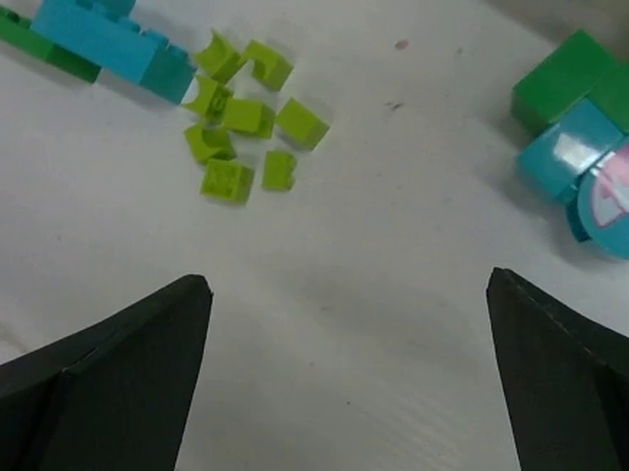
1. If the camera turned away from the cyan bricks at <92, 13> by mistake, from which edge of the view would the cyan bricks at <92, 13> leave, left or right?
left
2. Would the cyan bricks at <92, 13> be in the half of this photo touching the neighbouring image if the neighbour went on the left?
yes
